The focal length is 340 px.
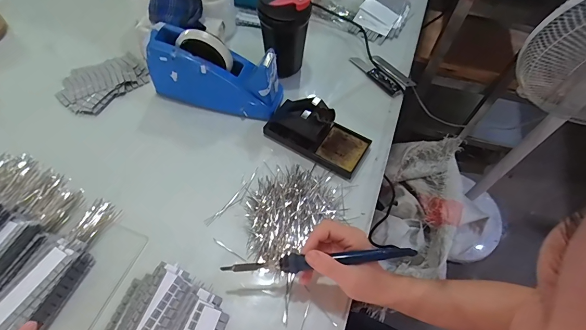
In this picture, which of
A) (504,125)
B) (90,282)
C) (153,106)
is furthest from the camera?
(504,125)

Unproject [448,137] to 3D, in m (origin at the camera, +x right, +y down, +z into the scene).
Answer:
(0.458, -0.082, 1.009)

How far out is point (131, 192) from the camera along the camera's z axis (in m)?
0.498

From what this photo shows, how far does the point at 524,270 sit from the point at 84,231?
4.830 ft

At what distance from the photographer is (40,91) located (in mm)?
601

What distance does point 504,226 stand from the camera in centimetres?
142.7

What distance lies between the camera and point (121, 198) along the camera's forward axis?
1.615ft

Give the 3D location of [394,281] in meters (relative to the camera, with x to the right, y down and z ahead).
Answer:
(0.121, 0.140, 0.411)

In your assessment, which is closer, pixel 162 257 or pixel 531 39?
pixel 162 257

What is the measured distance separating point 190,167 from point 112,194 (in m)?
0.115

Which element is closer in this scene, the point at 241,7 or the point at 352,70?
the point at 352,70

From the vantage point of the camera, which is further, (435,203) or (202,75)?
(435,203)

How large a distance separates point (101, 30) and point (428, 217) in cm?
86.8

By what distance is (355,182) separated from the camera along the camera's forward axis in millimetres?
532

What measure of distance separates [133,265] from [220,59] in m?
0.321

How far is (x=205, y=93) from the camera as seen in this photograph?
1.862ft

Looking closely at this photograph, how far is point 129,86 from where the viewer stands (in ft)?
1.989

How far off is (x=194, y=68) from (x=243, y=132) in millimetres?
125

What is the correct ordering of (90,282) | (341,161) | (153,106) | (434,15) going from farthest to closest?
(434,15) > (153,106) > (341,161) > (90,282)

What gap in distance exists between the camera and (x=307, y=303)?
434 millimetres

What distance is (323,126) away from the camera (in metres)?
0.509

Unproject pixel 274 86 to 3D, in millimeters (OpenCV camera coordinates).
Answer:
(-31, -129, 562)

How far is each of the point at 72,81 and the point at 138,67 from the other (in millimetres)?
116
